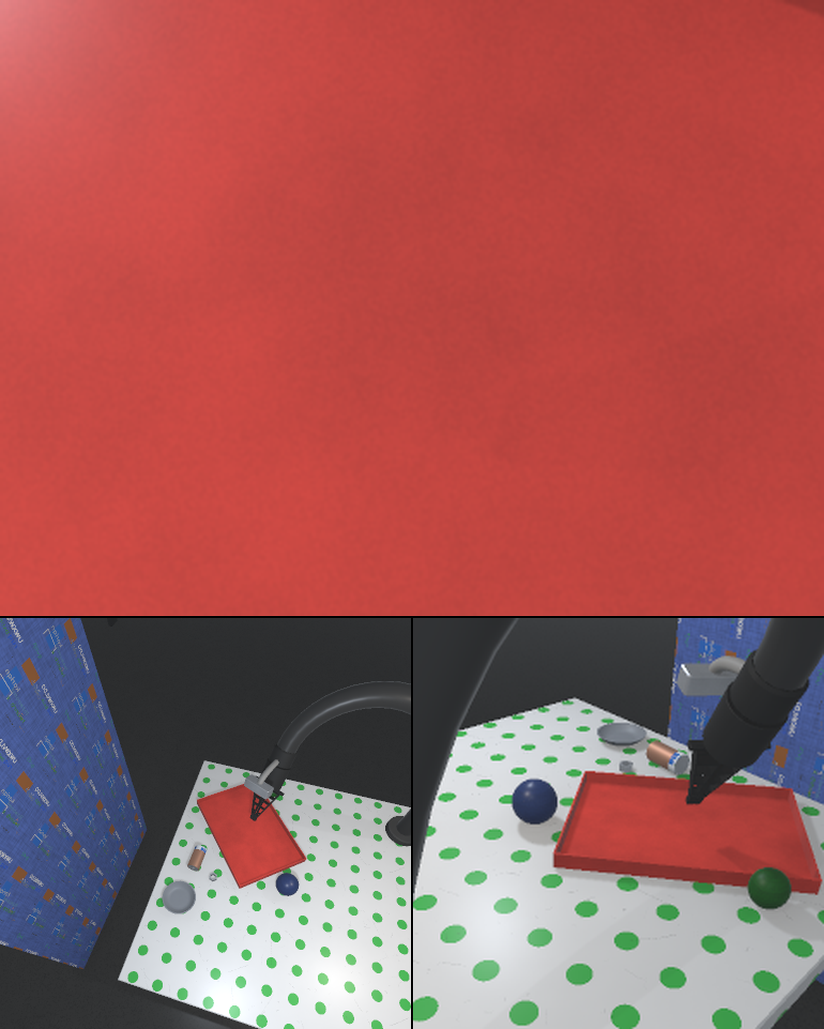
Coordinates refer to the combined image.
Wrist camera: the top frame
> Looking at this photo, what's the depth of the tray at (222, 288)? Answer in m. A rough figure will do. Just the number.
0.18
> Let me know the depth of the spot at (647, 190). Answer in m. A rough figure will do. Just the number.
0.18
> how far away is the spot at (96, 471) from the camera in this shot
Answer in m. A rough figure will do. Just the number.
0.17
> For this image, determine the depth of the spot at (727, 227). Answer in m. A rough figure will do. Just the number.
0.18
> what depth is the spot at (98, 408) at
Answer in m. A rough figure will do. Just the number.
0.18
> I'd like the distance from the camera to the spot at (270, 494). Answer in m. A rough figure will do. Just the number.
0.17
